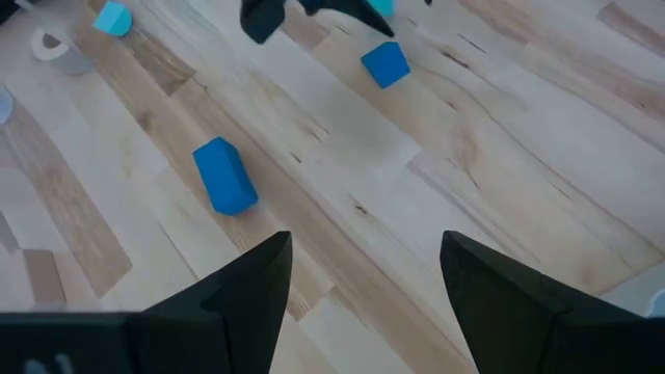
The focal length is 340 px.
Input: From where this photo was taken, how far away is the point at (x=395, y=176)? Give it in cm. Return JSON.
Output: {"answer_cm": 28.5}
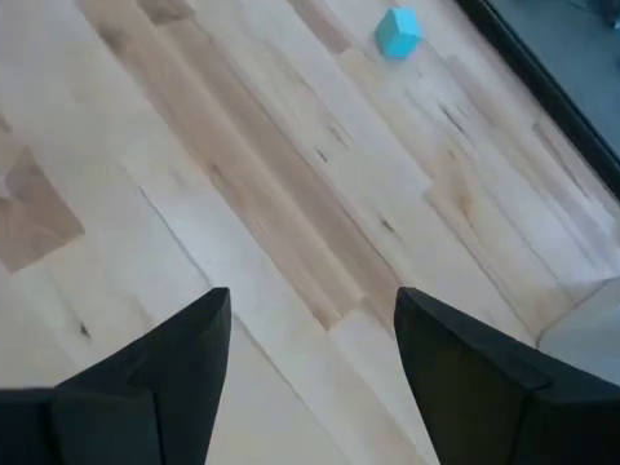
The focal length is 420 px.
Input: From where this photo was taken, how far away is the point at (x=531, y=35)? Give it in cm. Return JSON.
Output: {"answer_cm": 169.7}
